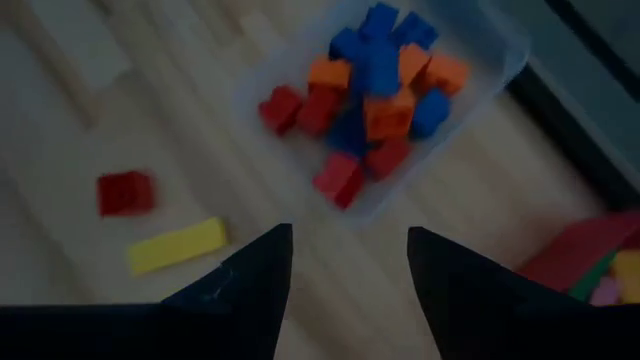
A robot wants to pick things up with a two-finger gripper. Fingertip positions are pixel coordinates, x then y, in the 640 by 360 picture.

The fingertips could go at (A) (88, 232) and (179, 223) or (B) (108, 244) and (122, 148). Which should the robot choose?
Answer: B

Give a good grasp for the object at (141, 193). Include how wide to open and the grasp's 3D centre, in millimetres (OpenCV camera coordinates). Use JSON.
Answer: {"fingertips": [[82, 202], [180, 185]], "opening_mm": 78, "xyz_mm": [-155, 10, 262]}

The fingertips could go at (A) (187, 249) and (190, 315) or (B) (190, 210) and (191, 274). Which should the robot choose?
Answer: B

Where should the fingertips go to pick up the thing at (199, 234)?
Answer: [[175, 218], [190, 273]]

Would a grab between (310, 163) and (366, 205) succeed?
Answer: Yes

